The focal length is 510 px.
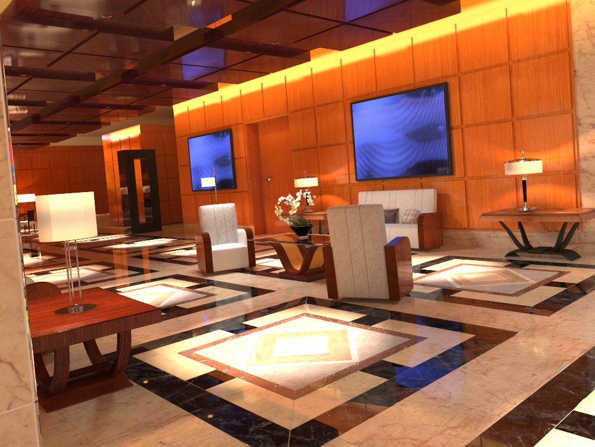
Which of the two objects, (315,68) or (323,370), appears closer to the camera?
(323,370)

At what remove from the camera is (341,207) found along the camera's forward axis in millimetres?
4916

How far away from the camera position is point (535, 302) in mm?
4561

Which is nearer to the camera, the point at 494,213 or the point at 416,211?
the point at 494,213

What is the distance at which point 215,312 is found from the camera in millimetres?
5082

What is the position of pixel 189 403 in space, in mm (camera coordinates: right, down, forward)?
(-628, 1165, 3002)

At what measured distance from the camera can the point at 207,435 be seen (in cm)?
259

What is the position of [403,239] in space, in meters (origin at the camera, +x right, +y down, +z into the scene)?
(1.03, 0.36, 5.02)

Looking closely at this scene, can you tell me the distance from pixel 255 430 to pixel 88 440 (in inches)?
34.0

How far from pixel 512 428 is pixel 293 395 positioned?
1187 mm

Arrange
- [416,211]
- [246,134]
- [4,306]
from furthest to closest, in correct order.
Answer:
1. [246,134]
2. [416,211]
3. [4,306]

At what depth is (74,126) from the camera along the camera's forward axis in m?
15.1

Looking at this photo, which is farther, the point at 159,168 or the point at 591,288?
the point at 159,168

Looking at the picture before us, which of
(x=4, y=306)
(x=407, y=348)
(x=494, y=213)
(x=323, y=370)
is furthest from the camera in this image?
(x=494, y=213)

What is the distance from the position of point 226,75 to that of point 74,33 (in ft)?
11.6

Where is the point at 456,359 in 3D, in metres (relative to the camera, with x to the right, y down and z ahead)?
(1.04, 1.02, 3.36)

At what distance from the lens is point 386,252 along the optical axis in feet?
15.7

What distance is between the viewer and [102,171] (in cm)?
2626

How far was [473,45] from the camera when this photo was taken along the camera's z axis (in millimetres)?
7691

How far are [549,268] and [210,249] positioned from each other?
431cm

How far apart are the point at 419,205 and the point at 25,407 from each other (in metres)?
7.24

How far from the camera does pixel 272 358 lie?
365 cm

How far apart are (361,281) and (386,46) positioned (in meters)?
5.29
